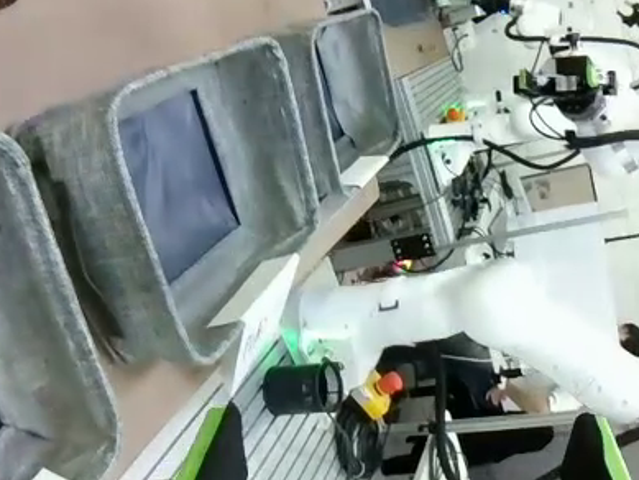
In this image, the depth of pixel x=120, y=196 is roughly 386 millimetres.
In camera coordinates, the basket located at x=363, y=84 has a depth of 942 millimetres.
Seen from the camera, pixel x=401, y=193 lies at a depth of 2180 millimetres.
Ranking pixel x=337, y=5 and pixel x=419, y=224 by depth, the farther comes out as pixel x=419, y=224.
Looking through the camera, pixel x=76, y=66 is about 491 millimetres away.
Along the camera's viewing axis, pixel x=606, y=357 is 794 millimetres out.
The distance from the camera to pixel x=86, y=280 is 438 millimetres.
